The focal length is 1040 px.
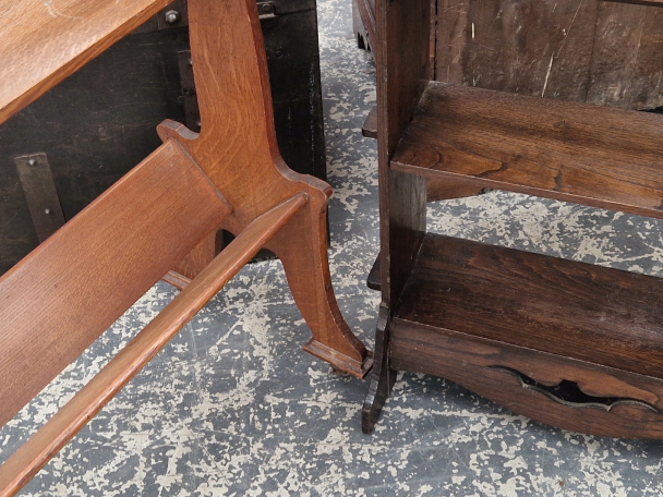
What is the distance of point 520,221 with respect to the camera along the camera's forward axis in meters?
2.11

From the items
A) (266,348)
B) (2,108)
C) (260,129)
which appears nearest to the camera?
(2,108)

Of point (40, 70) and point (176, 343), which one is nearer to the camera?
point (40, 70)

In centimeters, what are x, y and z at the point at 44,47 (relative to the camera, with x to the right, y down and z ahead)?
(-33, -23, 117)

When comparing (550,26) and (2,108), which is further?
(550,26)

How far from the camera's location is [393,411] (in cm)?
179

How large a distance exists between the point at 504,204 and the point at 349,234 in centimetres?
33

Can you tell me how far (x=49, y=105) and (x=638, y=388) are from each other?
3.47ft

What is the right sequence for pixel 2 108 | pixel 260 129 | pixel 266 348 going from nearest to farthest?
pixel 2 108, pixel 260 129, pixel 266 348

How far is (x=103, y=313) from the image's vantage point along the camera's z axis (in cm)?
153

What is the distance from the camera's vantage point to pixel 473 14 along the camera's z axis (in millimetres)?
1947

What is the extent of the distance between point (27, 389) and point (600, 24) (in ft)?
4.21

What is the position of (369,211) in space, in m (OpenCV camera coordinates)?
(0.08, -0.08, 2.16)

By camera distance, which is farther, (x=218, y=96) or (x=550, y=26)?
(x=550, y=26)

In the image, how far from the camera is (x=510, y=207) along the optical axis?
7.04 feet

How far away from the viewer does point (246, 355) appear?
189 centimetres

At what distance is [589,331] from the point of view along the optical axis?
1656 millimetres

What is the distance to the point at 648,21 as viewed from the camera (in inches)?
81.3

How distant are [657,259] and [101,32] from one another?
126 centimetres

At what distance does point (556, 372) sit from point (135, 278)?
659 millimetres

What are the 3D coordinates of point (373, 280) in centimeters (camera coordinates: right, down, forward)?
(7, 5, 167)

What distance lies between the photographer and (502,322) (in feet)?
5.50

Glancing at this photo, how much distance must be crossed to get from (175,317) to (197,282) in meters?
0.08
